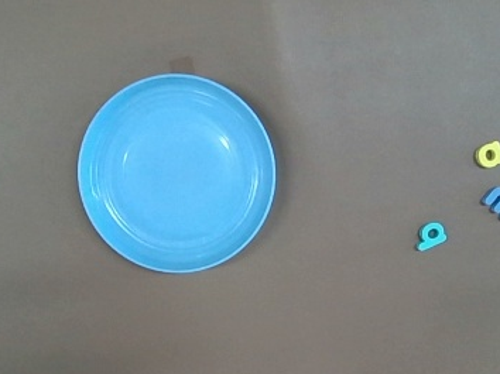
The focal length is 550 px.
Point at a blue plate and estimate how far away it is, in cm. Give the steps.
Location: (177, 174)
Opposite edges: (105, 103), (247, 244)
Span in pixels = √((247 - 105)² + (244 - 103)²) = 200 px
Real span ≈ 19.9 cm
Distance = focal length × real span / span in pixels = 550 × 19.9 / 200 = 54.7 cm
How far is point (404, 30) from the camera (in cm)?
54.8
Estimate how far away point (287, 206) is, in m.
0.58
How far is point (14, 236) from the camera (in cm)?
58.0
